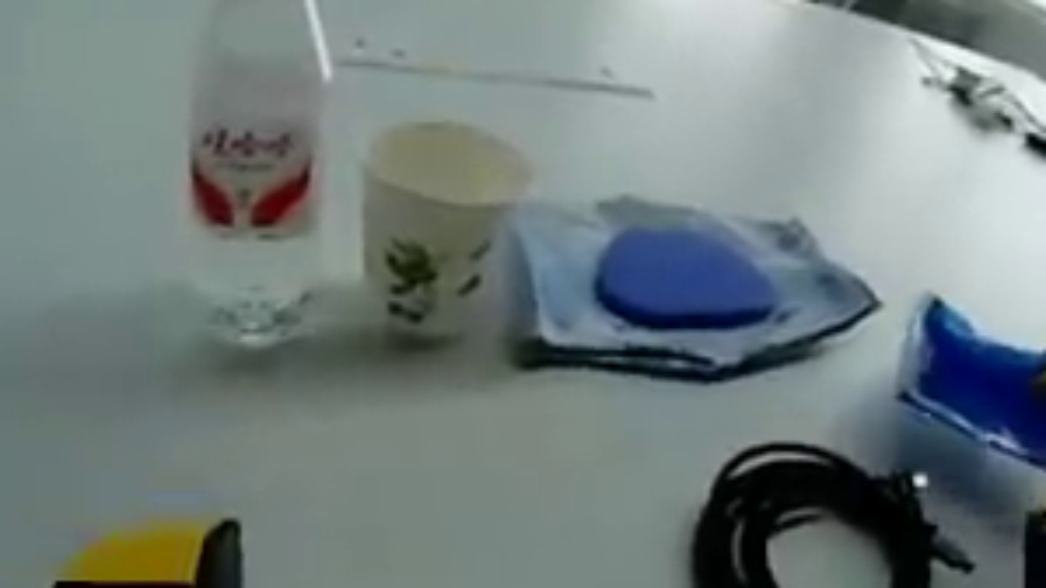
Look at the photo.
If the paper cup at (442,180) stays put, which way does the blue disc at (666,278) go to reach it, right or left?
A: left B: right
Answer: A
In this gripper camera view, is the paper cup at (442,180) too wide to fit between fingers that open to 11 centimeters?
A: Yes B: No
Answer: B
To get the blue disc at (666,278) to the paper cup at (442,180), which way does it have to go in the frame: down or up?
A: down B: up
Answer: B
